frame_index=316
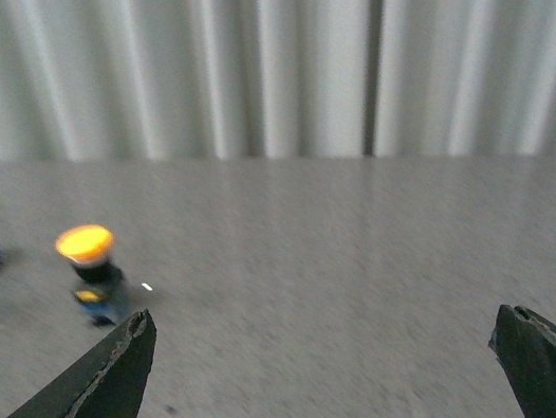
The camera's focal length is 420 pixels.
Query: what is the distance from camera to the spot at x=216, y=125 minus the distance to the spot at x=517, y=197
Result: 155 mm
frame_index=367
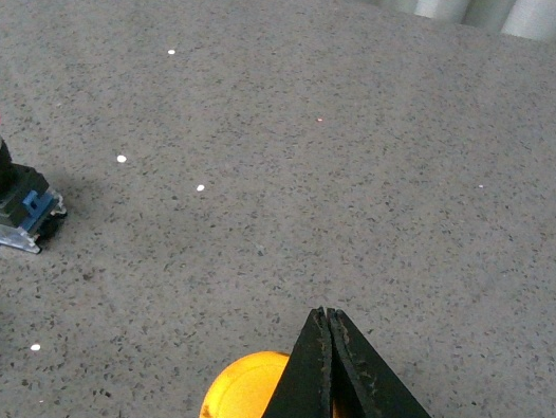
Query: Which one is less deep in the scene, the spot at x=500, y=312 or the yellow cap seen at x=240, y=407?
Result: The yellow cap seen at x=240, y=407
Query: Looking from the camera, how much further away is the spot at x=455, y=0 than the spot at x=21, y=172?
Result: 179 mm
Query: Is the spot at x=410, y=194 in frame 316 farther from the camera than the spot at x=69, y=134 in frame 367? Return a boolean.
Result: True
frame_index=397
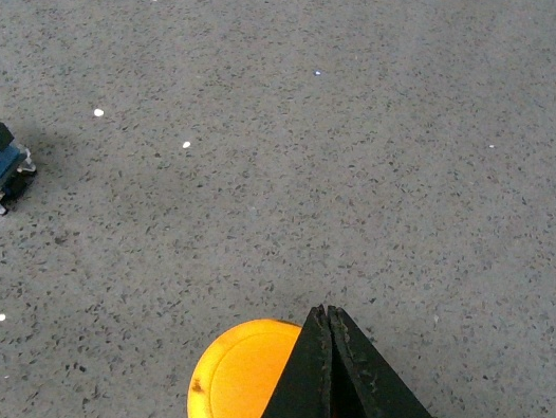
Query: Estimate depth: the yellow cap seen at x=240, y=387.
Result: 83 mm
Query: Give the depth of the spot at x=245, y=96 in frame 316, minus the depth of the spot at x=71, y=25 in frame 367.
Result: 316 mm
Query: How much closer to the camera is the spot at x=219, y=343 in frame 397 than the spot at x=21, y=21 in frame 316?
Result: 526 mm
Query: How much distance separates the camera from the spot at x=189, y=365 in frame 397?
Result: 152 mm
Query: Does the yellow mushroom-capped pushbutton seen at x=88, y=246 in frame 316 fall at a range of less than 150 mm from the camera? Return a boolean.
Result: False
